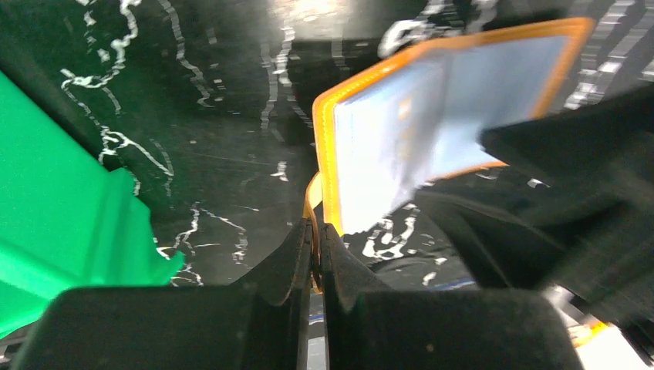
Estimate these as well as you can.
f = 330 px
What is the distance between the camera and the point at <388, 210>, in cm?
21.8 centimetres.

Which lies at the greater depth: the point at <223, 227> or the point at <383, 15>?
The point at <223, 227>.

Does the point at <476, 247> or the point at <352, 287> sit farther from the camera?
The point at <476, 247>.

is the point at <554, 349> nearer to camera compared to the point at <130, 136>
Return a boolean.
True

